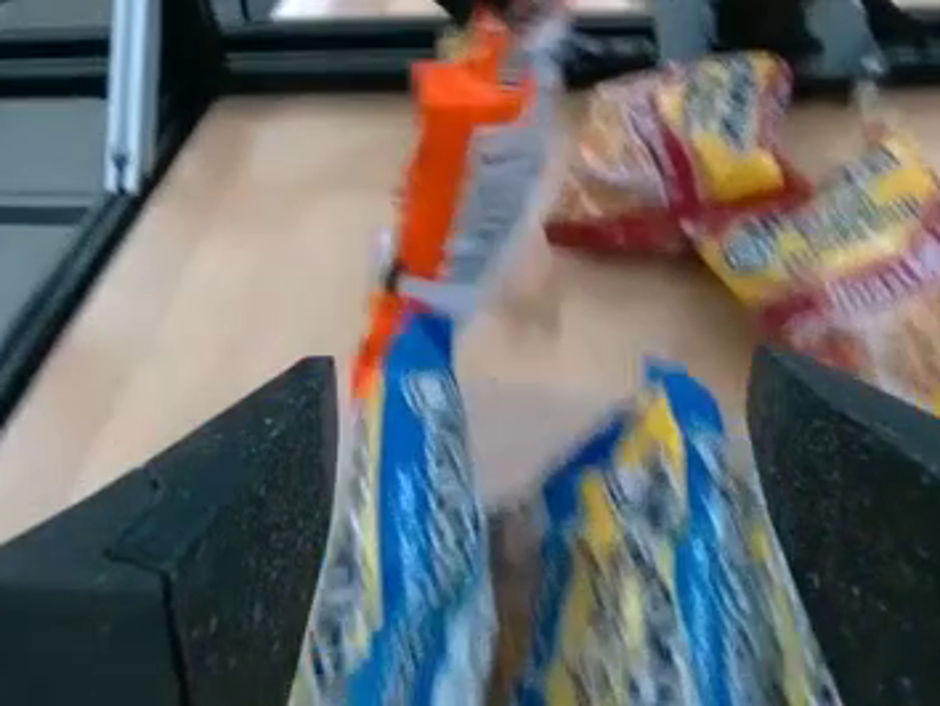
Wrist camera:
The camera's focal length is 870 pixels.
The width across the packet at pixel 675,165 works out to 97 millimetres.
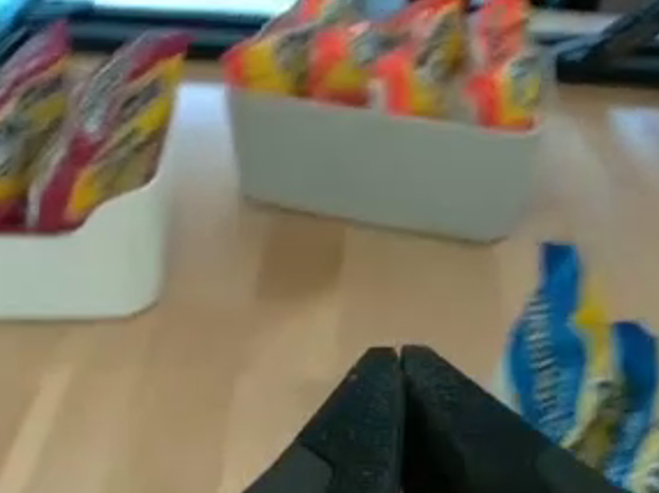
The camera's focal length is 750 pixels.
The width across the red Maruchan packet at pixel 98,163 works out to 44 millimetres.
